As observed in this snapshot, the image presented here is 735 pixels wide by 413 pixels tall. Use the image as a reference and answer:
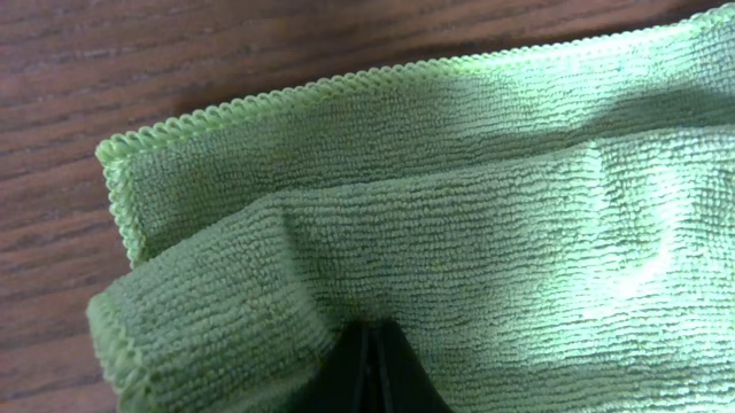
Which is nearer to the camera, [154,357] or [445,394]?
[154,357]

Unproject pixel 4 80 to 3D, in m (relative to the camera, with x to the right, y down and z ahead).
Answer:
(-0.089, -0.031, 0.090)

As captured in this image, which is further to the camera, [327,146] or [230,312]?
[327,146]

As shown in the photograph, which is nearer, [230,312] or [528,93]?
[230,312]

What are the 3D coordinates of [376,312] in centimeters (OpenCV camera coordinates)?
(0.1, 2.6, 9.1)

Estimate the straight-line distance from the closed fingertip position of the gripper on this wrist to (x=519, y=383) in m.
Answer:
0.041

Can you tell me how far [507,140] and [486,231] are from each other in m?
0.025

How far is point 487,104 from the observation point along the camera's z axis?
0.097 meters

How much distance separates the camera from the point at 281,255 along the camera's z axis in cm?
8.3

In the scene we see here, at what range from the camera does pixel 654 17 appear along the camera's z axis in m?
0.108

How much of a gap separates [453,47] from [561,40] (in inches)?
1.26

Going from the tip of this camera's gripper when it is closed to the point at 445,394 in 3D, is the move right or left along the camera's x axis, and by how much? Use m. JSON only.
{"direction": "right", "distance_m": 0.020}

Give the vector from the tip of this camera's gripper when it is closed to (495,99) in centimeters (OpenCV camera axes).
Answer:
(3.4, -6.2, 0.2)

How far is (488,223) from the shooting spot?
92 millimetres

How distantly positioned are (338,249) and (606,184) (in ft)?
0.228

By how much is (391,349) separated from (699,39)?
117 mm

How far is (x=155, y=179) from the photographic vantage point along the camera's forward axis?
0.088 m

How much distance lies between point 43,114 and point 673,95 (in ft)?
0.536

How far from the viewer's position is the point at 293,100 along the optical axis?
92 mm

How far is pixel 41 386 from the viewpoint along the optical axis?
0.091m

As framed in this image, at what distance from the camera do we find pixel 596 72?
0.099 meters

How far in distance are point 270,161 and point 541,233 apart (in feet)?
0.228

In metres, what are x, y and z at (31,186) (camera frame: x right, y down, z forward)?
(-0.083, -0.005, 0.091)

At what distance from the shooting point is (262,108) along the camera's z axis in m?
0.091
